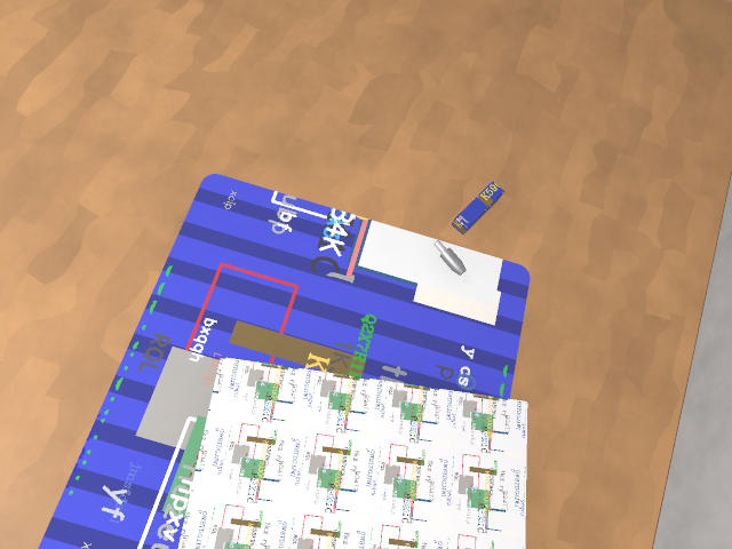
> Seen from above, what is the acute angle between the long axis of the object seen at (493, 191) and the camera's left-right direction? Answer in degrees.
47°
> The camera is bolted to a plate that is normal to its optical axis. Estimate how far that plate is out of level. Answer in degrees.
22°
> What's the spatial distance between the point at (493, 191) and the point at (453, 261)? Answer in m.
0.074 m
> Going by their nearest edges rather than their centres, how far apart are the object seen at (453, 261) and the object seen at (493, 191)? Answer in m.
0.020 m
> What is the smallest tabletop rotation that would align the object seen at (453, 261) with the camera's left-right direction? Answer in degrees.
51°
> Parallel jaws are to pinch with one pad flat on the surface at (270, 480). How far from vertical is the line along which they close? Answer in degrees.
0°
